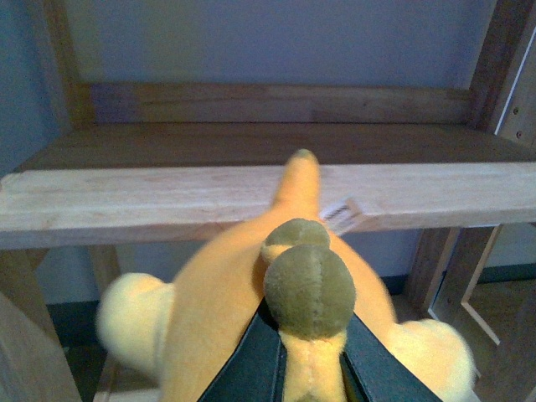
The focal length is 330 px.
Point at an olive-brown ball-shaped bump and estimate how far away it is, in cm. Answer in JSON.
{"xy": [310, 291], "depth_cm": 6.8}
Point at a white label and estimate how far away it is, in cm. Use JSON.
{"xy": [339, 215], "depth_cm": 27.3}
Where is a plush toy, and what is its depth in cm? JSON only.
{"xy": [176, 331], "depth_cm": 12.3}
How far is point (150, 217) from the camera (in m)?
0.256
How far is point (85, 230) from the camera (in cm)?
24.1
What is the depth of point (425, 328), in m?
0.144
